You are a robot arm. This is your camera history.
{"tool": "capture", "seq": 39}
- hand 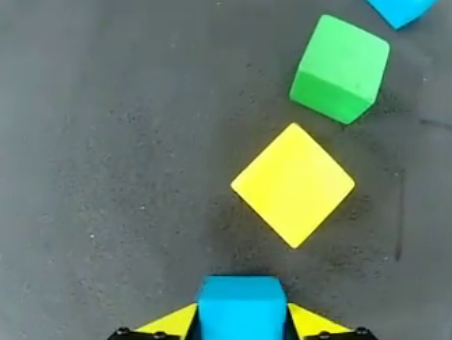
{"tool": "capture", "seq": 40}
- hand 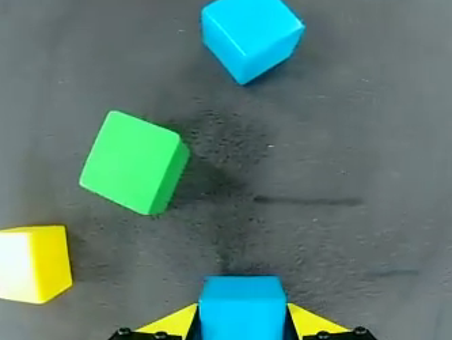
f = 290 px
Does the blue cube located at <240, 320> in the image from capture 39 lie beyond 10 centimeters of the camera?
No.

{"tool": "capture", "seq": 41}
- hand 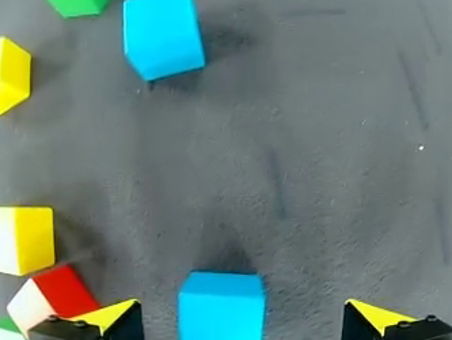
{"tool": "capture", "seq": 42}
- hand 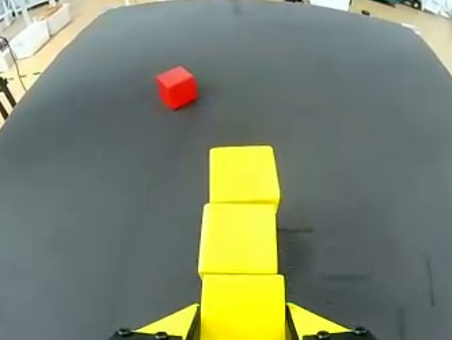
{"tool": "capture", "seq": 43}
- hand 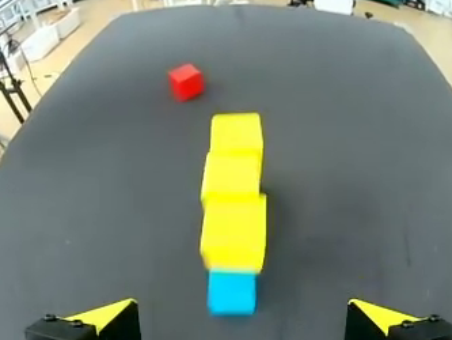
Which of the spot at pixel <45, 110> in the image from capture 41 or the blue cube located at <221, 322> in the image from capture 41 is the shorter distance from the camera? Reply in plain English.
Going with the blue cube located at <221, 322> in the image from capture 41.

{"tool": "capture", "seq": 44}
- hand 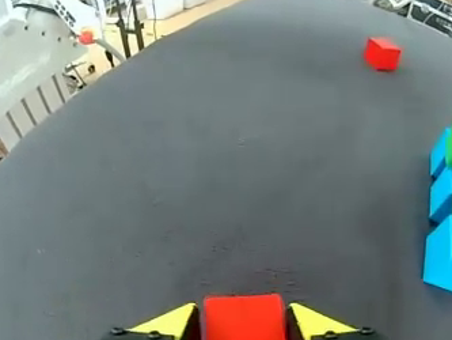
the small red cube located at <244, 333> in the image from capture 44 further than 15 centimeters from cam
No.

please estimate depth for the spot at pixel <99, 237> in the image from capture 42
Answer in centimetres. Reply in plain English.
Close to 20.7 centimeters.

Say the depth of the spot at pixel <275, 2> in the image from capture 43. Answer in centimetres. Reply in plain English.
Roughly 266.1 centimeters.

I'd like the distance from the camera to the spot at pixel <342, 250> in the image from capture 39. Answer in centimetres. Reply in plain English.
The camera is 11.3 centimeters from the spot at pixel <342, 250> in the image from capture 39.

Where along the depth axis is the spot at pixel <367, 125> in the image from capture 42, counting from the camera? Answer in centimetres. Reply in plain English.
Looks like 27.5 centimeters.

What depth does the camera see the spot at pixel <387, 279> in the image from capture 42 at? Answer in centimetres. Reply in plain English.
Roughly 17.6 centimeters.

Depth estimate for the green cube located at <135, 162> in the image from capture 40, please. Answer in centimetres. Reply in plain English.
Maybe 9.6 centimeters.

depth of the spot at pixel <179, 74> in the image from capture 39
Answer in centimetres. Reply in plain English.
Estimated at 12.8 centimeters.

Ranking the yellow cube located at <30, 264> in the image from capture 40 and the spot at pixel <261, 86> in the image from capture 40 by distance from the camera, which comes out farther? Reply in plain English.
The spot at pixel <261, 86> in the image from capture 40 is further.

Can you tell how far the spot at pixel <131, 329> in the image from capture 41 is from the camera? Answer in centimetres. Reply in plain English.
It's roughly 9.4 centimeters from the lens.

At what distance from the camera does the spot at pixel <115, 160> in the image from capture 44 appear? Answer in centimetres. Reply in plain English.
Around 19.4 centimeters.

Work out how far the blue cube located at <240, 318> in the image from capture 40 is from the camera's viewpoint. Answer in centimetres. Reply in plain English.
Approximately 8.4 centimeters.

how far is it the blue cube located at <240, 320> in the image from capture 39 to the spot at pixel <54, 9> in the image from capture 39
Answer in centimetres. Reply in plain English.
Close to 20.7 centimeters.

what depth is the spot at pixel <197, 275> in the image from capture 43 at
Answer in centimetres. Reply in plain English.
Looks like 21.0 centimeters.

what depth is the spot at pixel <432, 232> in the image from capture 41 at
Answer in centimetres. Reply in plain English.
Estimated at 11.3 centimeters.

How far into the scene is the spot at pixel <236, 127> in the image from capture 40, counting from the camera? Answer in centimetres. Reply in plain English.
The spot at pixel <236, 127> in the image from capture 40 sits about 12.7 centimeters away.

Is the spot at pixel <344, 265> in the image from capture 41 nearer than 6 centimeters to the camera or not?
No.

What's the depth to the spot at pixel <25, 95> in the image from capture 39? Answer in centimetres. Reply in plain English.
13.8 centimeters or so.

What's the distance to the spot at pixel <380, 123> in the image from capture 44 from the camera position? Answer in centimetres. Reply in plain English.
21.7 centimeters or so.

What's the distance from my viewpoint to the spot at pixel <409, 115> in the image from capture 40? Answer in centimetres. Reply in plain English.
Estimated at 12.9 centimeters.

